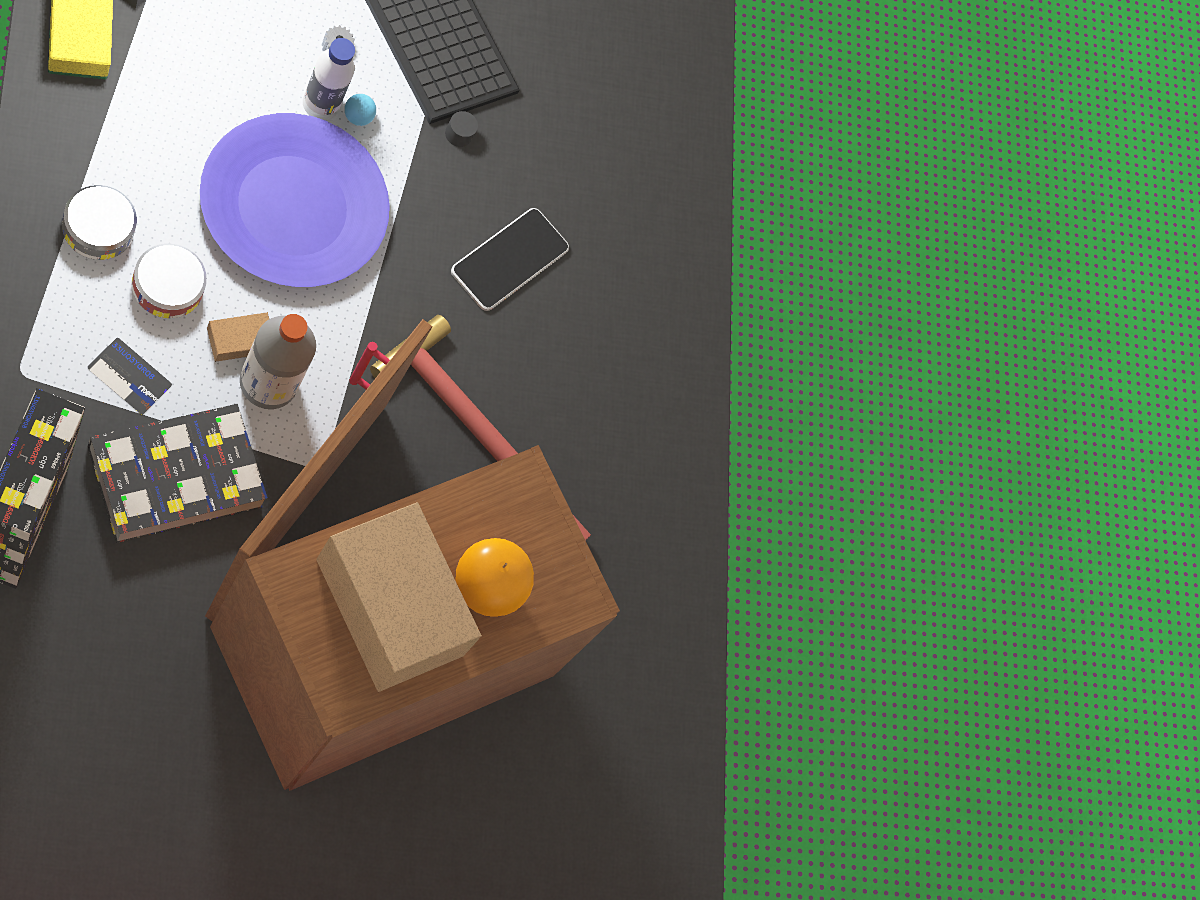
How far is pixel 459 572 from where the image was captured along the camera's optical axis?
263.0cm

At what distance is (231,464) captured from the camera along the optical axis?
2887 millimetres

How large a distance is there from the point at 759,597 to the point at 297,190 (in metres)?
1.104

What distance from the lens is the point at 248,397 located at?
9.679ft

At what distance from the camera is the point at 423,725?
282.1 centimetres

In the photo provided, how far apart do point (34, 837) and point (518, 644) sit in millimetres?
570

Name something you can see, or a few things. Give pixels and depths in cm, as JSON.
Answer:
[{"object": "can", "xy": [99, 222], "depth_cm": 294.0}, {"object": "cap", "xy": [461, 129], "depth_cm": 312.8}]

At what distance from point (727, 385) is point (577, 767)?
1.768ft

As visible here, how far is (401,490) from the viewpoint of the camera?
297.3 cm

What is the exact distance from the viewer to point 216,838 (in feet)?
9.093

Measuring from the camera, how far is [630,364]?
122.72 inches

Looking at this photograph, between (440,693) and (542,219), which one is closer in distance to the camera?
(440,693)

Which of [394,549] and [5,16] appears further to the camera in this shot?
[5,16]

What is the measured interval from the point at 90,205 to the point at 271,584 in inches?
23.54

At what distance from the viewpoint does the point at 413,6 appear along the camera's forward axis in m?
3.182

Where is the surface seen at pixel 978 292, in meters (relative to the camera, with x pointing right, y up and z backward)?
(0.621, 0.258, -4.102)

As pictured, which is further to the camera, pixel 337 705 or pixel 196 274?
pixel 196 274

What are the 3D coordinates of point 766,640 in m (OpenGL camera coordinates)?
(0.252, -0.288, -3.782)
